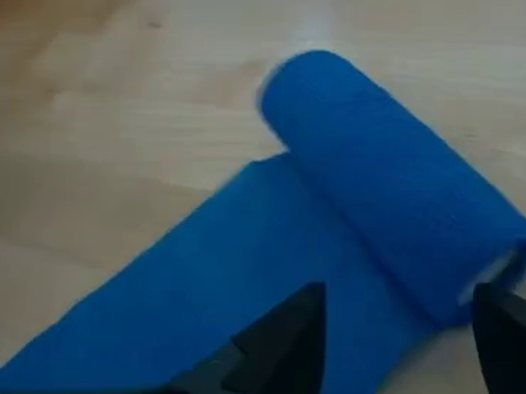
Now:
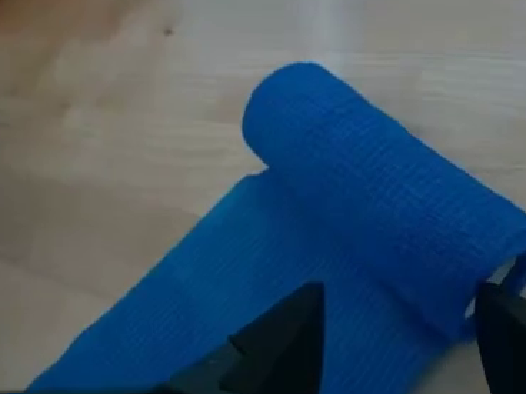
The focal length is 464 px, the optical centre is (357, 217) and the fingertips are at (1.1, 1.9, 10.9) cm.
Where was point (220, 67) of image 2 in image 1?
[207, 56]
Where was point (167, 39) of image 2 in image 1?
[155, 31]
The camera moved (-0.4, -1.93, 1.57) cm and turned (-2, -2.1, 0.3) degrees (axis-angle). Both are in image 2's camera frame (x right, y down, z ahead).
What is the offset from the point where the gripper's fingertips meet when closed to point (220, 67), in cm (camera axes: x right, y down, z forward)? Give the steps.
Same point in image 1: (207, 56)
Lens distortion: small
With the camera's turn undone = (207, 56) rotated by (2, 2.1, -0.3) degrees = (223, 40)
Parallax in y = 40 − 67 = -27 px
Pixels from centre = 40 − 217 = -177 px
Depth = (focal length × move down − pixels from centre × move ahead) ÷ parallax = (464 × (-1.93) − (-177) × 1.57) ÷ (-27) = (-895.52 − (-277.89)) ÷ (-27) = -617.63 ÷ (-27) = 22.9 cm
Right of the camera = (x − centre x) × depth ÷ focal length = (220 − 357) × 22.9 ÷ 464 = -6.8 cm
Down from the camera = (y − centre y) × depth ÷ focal length = (67 − 217) × 22.9 ÷ 464 = -7.4 cm
From the fingertips = (right, down, depth) − fingertips = (-6.8, -7.4, 22.9) − (1.1, 1.9, 10.9) = (-7.9, -9.3, 12.0) cm
Is that point where the fingertips would close? no
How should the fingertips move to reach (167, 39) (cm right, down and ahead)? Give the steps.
Same point in image 1: (155, 31)
Lens distortion: small
With the camera's turn undone = (155, 31) rotated by (2, 2.1, -0.3) degrees = (171, 16)
Parallax in y = 16 − 39 = -23 px
Pixels from centre = 16 − 217 = -201 px
Depth = (focal length × move down − pixels from centre × move ahead) ÷ parallax = (464 × (-1.93) − (-201) × 1.57) ÷ (-23) = (-895.52 − (-315.57)) ÷ (-23) = -579.95 ÷ (-23) = 25.2 cm
Right of the camera ≈ -10.4 cm
Down from the camera ≈ -9.8 cm
From the fingertips = (right, down, depth) − fingertips = (-10.4, -9.8, 25.2) − (1.1, 1.9, 10.9) = (-11.5, -11.7, 14.3) cm
Is that point where the fingertips would close? no
